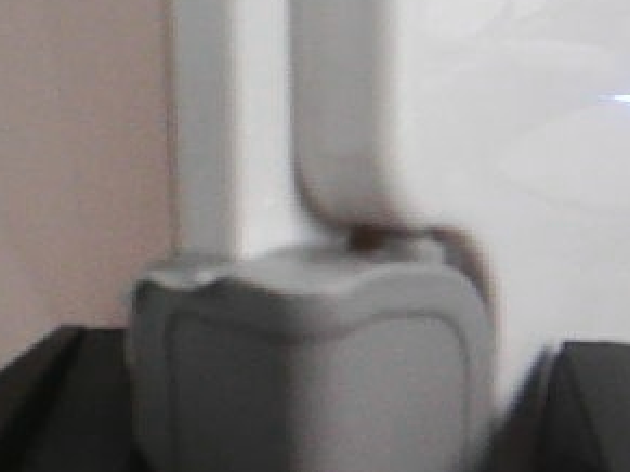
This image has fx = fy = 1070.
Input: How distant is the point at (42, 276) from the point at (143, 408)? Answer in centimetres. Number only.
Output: 2.5
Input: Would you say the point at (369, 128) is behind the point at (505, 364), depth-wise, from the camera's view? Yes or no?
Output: No.
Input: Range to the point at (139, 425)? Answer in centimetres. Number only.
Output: 9.5
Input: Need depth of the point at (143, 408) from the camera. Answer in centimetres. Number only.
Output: 9.4
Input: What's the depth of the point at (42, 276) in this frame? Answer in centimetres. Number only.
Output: 11.2
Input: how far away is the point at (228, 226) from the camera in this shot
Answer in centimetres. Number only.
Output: 9.1
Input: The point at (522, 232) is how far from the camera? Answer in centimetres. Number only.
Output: 11.1
